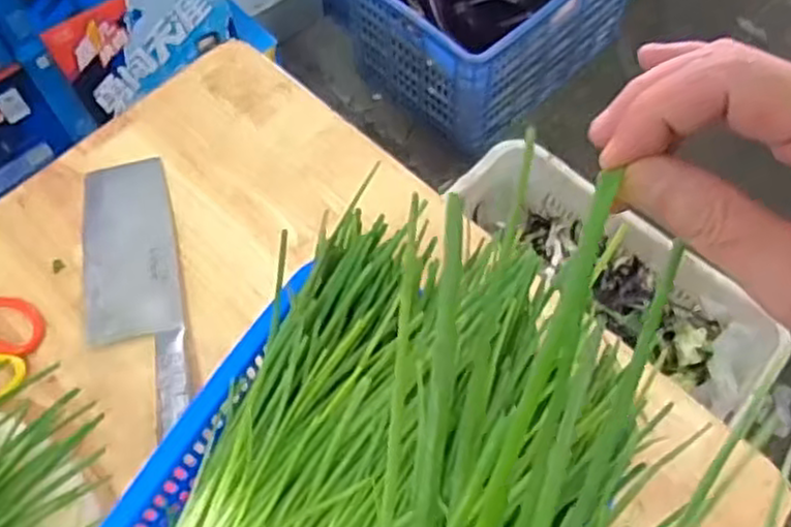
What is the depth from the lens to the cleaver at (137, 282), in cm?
74.2
